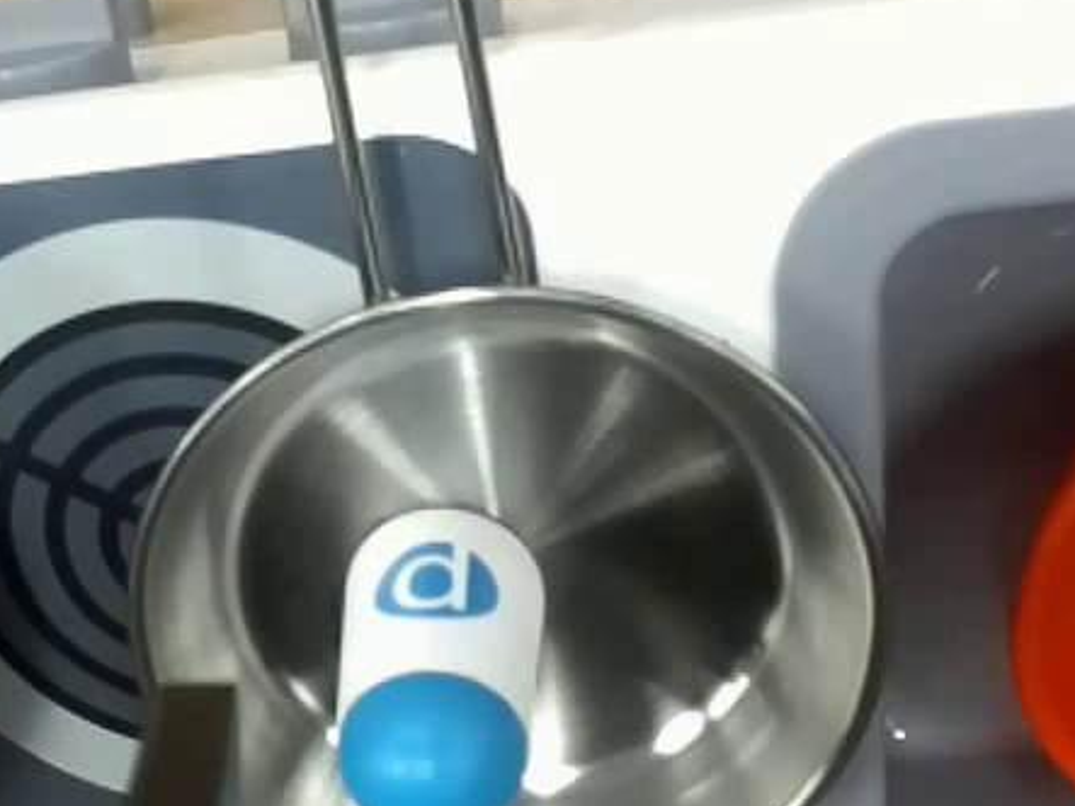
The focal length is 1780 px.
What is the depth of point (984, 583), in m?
0.381
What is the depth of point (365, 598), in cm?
28.4
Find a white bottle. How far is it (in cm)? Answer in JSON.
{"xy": [438, 663], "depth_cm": 26.4}
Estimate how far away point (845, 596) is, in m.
0.284
